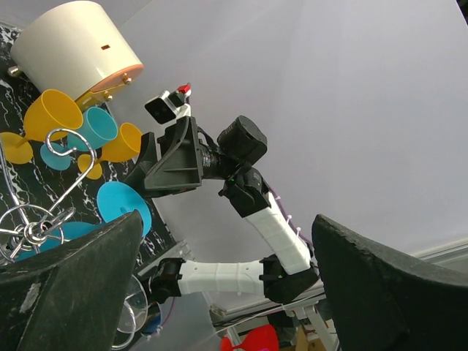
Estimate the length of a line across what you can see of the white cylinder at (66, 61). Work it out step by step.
Real size ~ 22.7 cm
Edge pixels: (35, 84), (115, 27)
Size in pixels = sqrt((115 - 35)**2 + (84 - 27)**2) = 98 px
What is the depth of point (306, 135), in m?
0.80
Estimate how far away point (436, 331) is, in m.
0.06
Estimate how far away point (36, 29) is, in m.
0.58
